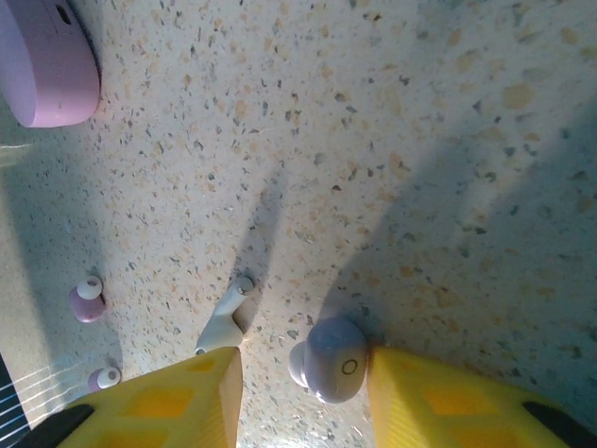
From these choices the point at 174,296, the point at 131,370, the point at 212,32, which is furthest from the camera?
the point at 131,370

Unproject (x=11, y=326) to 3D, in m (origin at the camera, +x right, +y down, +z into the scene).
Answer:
(-0.331, 0.118, 0.422)

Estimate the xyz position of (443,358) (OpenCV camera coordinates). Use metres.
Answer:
(0.032, 0.030, 0.082)

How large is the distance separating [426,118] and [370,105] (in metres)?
0.012

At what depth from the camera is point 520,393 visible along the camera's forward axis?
0.213 ft

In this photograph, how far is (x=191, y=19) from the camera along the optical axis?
10.4 centimetres

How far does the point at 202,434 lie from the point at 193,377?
0.050ft

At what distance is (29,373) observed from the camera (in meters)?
0.428

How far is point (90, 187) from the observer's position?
178mm

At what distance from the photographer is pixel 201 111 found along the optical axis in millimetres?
111

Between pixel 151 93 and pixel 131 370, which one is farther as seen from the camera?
pixel 131 370

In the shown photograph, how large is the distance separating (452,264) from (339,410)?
0.198 feet

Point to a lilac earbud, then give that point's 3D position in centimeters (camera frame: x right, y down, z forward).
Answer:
(333, 359), at (0.9, 3.3, 8.8)

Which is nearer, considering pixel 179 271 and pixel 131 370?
pixel 179 271

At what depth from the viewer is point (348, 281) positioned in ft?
0.305

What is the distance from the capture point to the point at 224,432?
0.243 ft

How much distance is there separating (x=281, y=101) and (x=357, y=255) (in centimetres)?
4.2

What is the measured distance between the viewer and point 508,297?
0.228ft

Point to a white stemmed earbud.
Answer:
(225, 319)
